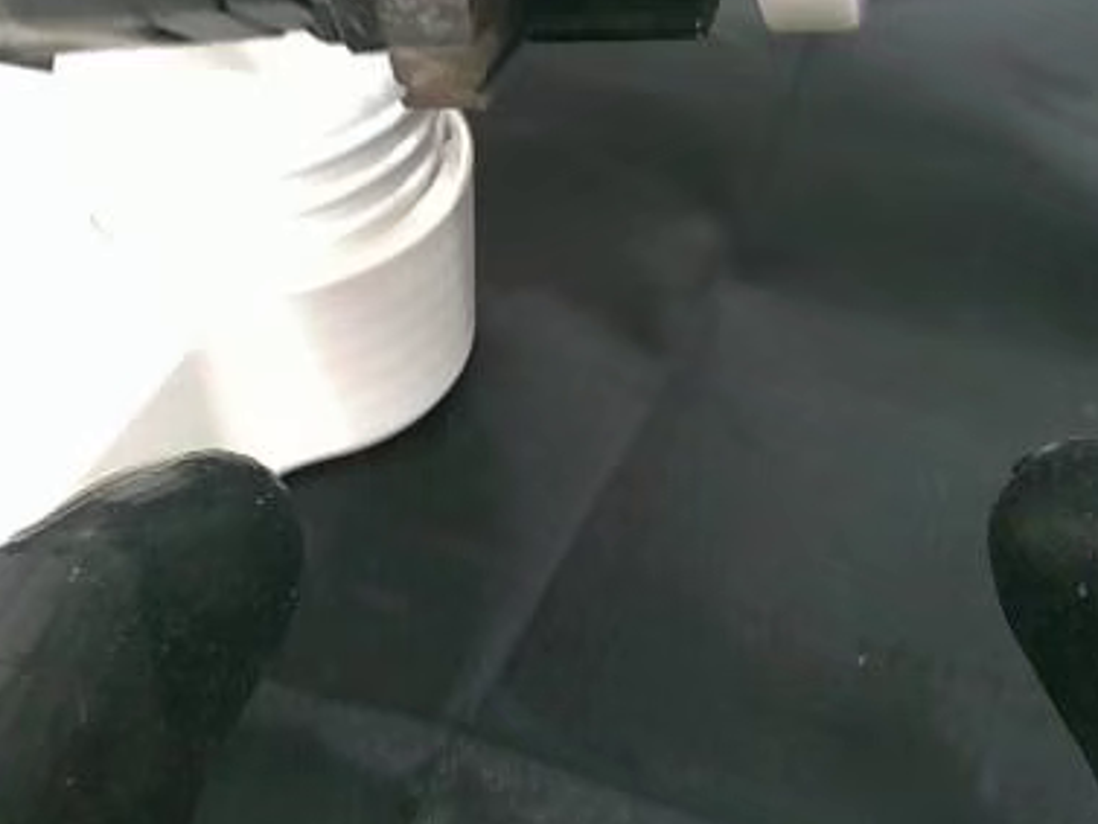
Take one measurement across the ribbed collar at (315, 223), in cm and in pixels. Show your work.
Real size ≈ 4.5 cm
Edges: (157, 269), (473, 179)
Size in the image = √((473 - 157)² + (269 - 179)²) = 329 px
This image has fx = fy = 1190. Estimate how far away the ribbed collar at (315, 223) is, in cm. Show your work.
Depth = focal length × real size / size in the image = 1190 × 4.5 / 329 = 16.3 cm
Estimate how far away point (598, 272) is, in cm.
20.1
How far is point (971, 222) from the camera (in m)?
0.21
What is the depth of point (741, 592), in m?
0.15
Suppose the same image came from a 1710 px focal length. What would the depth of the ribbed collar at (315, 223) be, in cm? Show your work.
Depth = focal length × real size / size in the image = 1710 × 4.5 / 329 = 23.4 cm
